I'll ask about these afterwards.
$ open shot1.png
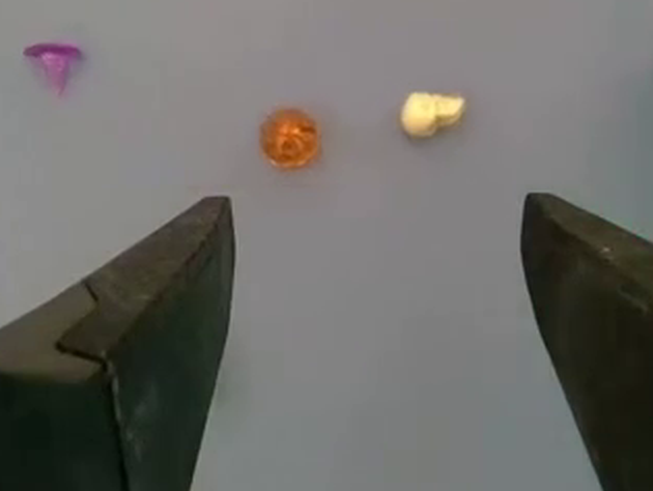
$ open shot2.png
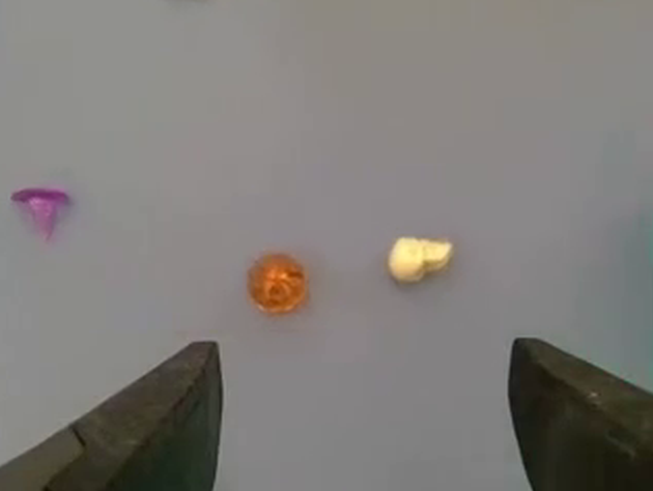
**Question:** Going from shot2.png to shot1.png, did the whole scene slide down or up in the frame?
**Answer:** Up.

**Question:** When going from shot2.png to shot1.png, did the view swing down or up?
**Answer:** Down.

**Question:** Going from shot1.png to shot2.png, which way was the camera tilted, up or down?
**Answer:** Up.

